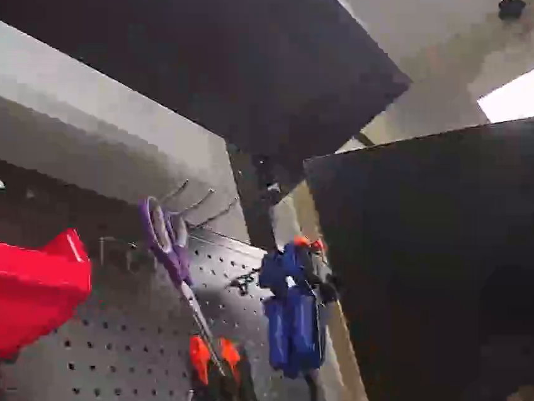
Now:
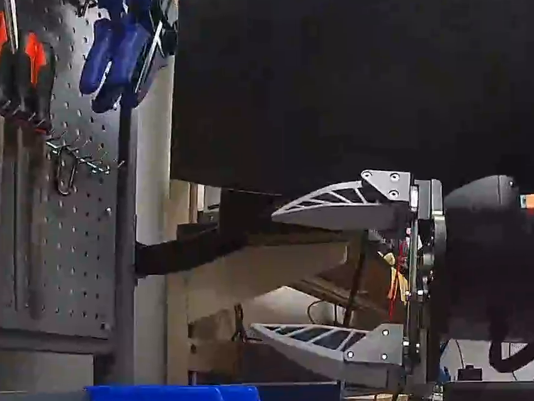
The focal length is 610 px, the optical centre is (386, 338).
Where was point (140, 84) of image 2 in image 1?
[319, 342]
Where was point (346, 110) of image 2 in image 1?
[500, 310]
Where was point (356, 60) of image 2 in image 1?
[493, 263]
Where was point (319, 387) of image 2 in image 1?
out of view
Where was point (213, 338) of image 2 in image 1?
out of view
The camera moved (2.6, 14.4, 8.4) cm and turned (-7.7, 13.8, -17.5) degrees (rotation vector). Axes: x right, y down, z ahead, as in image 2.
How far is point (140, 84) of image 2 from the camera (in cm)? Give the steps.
Same point in image 1: (319, 342)
Lens distortion: too large to triangulate
Depth ≈ 68.1 cm
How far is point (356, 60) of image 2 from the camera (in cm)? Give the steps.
Same point in image 1: (493, 263)
Lens distortion: too large to triangulate
Depth ≈ 70.5 cm
